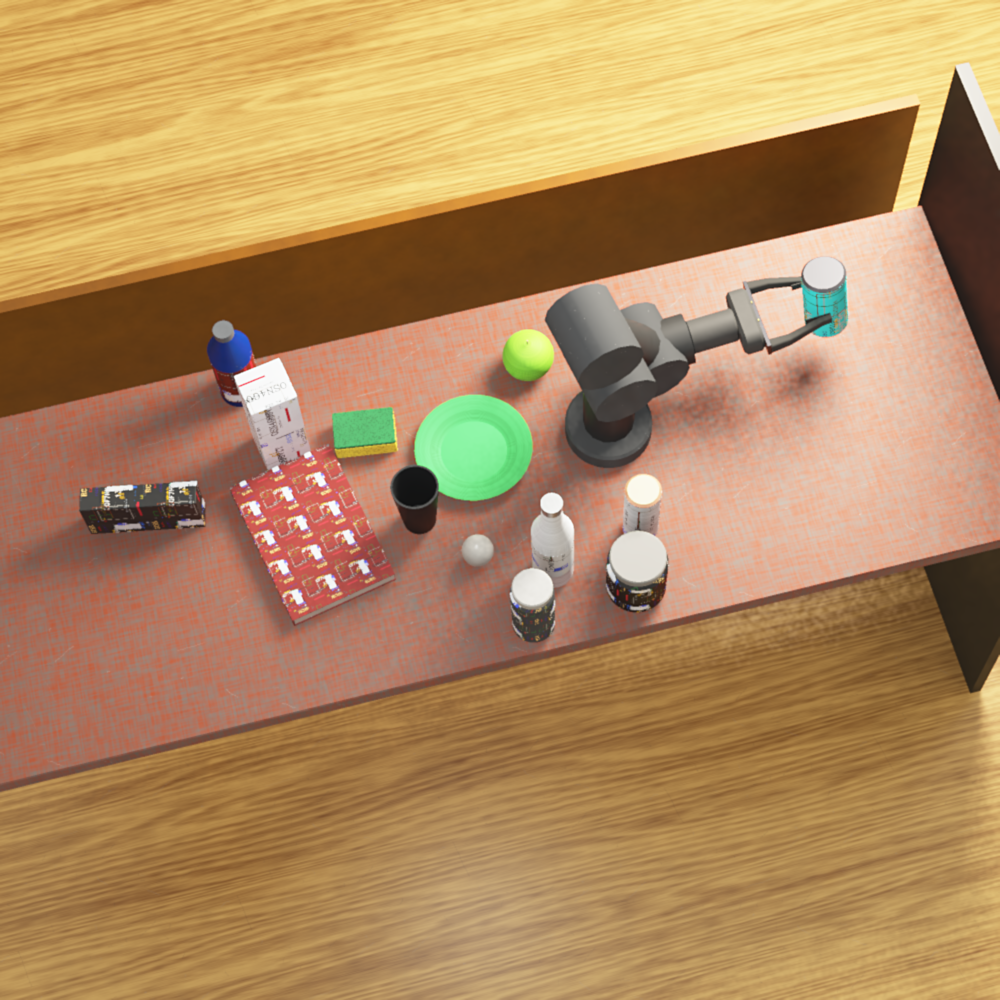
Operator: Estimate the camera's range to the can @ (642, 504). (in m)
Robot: 2.92
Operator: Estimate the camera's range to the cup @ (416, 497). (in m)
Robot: 3.06
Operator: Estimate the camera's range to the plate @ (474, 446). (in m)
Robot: 3.12
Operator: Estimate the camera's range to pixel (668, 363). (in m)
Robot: 3.00
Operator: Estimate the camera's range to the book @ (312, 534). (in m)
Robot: 3.04
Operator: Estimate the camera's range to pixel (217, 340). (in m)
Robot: 3.01
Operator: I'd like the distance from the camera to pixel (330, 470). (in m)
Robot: 3.09
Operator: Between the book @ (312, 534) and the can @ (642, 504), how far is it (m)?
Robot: 0.50
